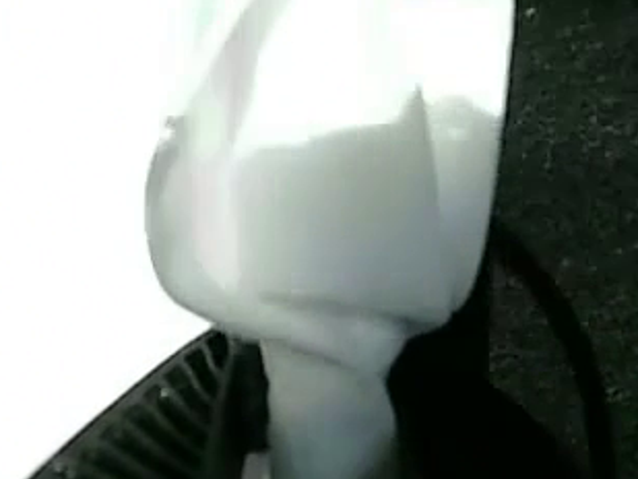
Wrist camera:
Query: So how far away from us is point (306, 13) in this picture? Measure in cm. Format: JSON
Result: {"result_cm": 11.6}
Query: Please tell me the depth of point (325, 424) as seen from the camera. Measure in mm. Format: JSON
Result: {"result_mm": 121}
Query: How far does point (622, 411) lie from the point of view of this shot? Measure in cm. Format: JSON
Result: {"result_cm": 14.3}
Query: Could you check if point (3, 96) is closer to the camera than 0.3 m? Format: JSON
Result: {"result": true}
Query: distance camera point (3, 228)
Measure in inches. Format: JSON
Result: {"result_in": 5.2}
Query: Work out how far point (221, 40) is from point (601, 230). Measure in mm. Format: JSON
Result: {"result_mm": 62}
